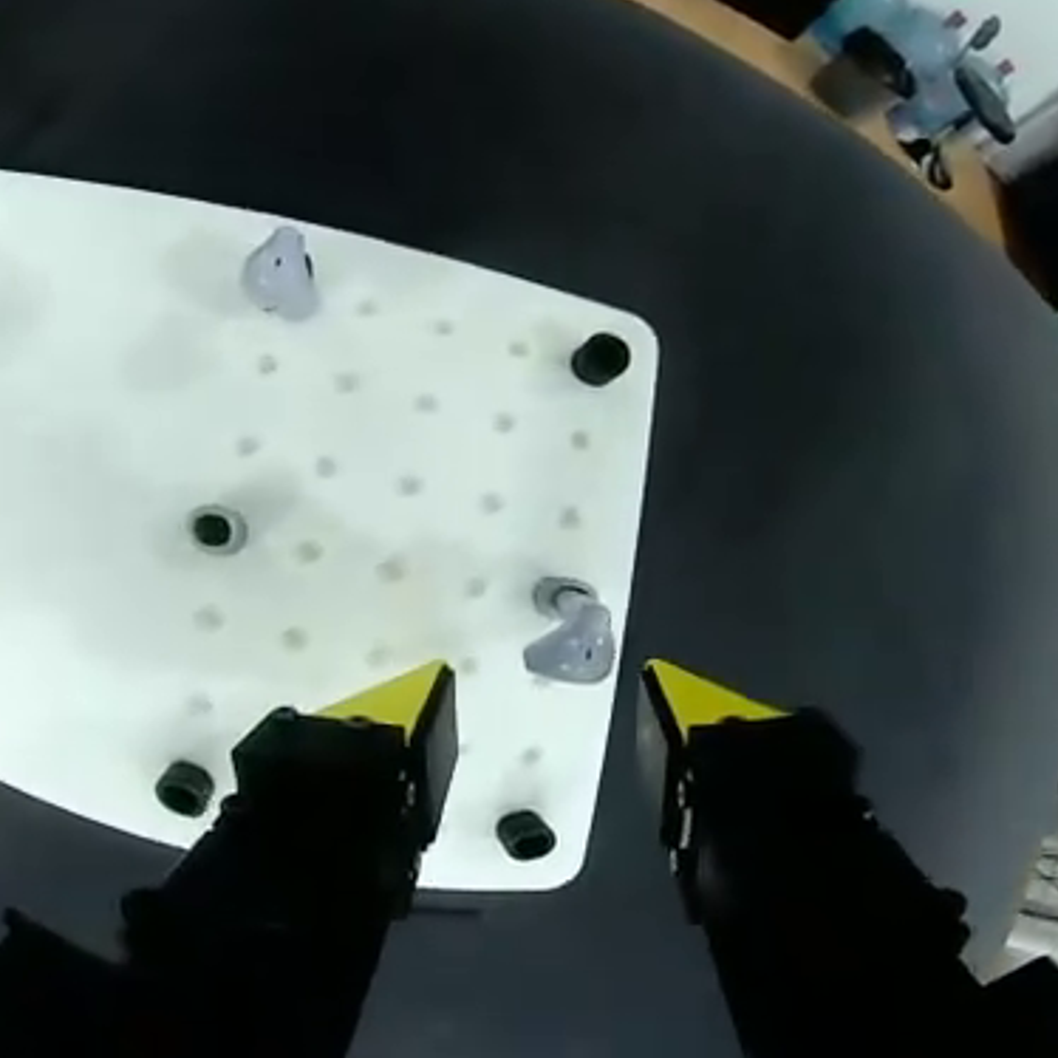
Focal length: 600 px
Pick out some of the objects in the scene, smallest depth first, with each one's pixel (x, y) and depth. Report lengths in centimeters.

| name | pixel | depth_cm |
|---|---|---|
| gray plastic part | [278, 275] | 10.2 |
| gray plastic part | [581, 649] | 11.0 |

